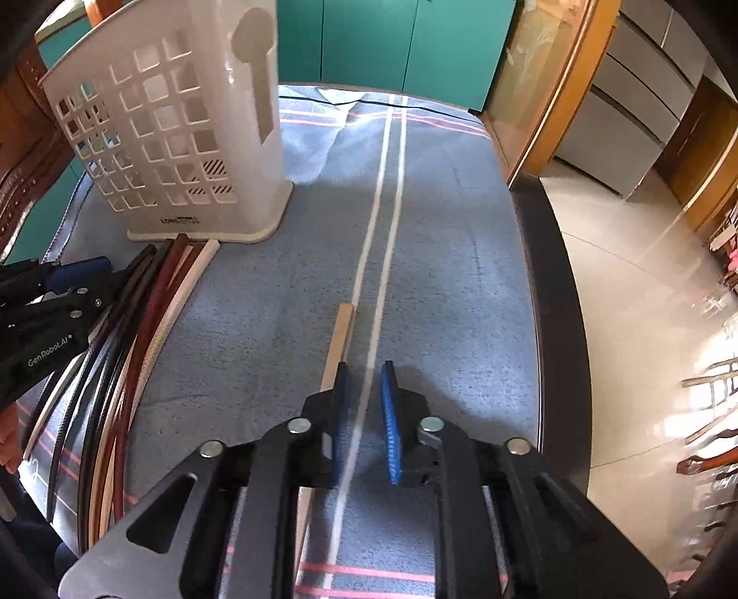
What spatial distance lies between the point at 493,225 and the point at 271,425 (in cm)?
17.6

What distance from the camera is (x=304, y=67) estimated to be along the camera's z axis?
1101 millimetres

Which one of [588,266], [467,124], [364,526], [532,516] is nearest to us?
[532,516]

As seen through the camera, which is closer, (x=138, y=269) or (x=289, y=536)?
(x=289, y=536)

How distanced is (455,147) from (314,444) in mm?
239

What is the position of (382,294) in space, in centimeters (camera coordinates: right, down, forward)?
(0.9, -0.3, 15.1)

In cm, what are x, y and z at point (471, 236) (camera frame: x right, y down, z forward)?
(6.6, -4.0, 16.7)

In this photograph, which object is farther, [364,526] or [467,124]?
[467,124]

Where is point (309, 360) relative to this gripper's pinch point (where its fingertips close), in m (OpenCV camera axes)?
(-0.028, -0.007, 0.004)

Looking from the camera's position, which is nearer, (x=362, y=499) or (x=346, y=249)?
(x=362, y=499)

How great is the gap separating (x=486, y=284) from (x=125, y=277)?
9.02 inches

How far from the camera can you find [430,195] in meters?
0.18

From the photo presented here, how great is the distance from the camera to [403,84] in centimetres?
114.7

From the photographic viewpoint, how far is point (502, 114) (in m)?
0.97

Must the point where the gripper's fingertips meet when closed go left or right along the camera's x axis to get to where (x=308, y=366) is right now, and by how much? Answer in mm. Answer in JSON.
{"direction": "left", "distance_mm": 28}

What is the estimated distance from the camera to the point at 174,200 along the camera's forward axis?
0.14m

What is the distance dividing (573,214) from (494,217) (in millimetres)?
1201

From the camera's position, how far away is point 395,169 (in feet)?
0.64

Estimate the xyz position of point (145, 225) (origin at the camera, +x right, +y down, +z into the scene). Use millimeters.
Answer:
(-156, -53, 152)

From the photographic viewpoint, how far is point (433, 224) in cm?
17.2

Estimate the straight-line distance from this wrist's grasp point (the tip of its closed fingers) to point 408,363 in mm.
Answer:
21

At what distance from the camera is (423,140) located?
212mm

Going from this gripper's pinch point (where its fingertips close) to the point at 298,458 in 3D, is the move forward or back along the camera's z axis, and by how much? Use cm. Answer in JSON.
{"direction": "back", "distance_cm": 6.0}

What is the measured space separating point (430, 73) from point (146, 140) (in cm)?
150.0

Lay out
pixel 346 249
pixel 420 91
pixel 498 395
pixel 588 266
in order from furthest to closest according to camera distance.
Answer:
1. pixel 420 91
2. pixel 588 266
3. pixel 346 249
4. pixel 498 395

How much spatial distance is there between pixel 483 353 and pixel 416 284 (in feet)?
0.17

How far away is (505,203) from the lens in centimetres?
18.1
